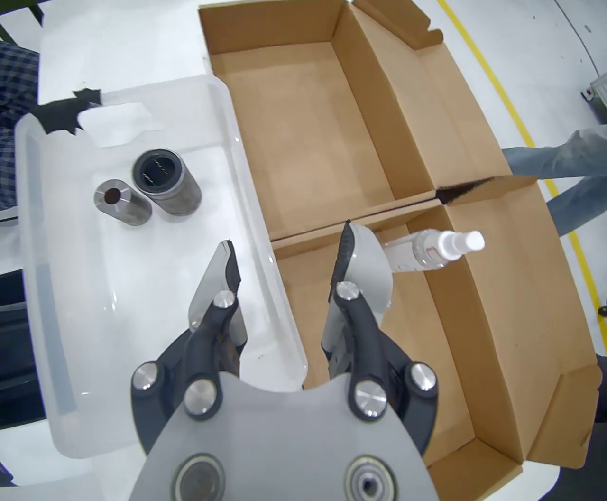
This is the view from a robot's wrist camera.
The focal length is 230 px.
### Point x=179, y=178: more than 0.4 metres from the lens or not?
Nope.

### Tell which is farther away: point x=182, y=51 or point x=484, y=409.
point x=182, y=51

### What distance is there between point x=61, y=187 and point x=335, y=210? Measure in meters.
0.348

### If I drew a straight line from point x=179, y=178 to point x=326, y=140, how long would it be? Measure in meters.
0.210

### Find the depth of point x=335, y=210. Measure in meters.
0.310

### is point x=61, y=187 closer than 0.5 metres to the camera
Yep.

